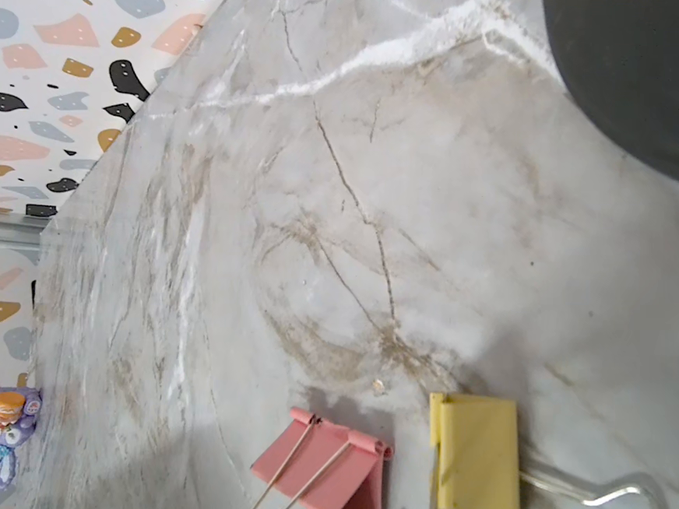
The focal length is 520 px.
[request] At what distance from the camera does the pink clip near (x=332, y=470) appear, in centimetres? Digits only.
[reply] 16.7
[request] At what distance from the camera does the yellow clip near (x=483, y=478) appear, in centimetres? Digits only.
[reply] 11.9
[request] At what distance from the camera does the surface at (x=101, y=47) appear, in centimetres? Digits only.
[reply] 43.2
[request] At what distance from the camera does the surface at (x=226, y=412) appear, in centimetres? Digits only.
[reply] 26.0
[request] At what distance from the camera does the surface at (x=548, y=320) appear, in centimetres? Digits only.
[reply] 12.3
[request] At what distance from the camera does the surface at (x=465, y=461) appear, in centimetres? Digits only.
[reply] 11.9
